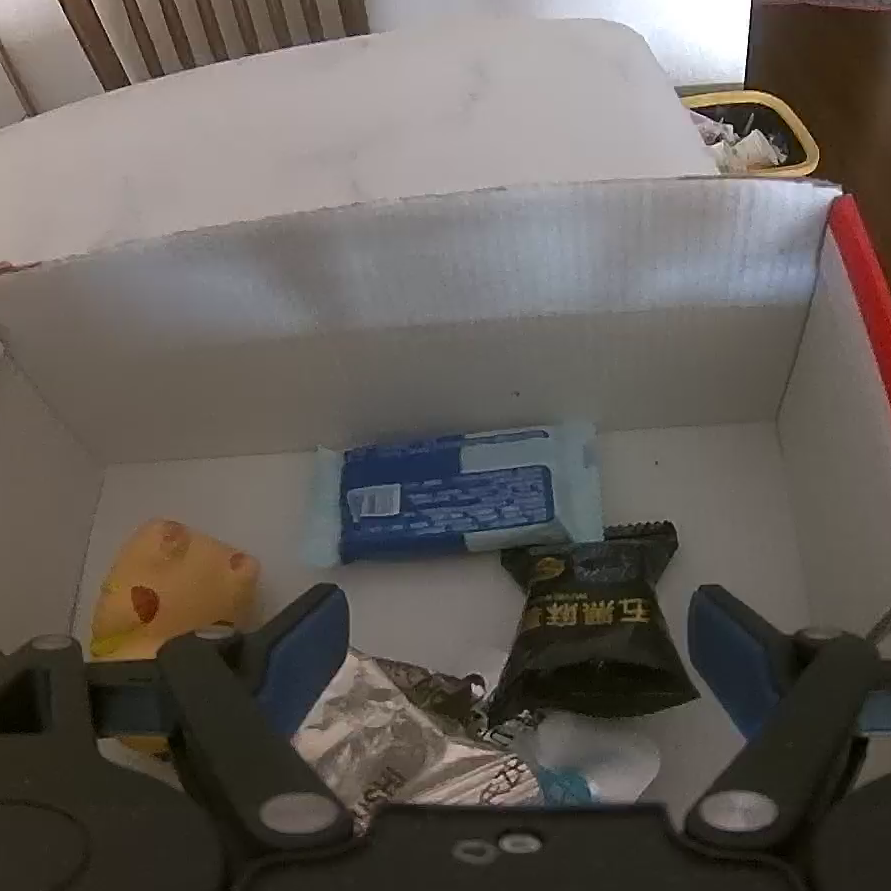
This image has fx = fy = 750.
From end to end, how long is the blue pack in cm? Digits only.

10

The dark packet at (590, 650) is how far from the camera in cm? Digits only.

19

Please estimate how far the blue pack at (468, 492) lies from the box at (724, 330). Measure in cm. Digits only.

10

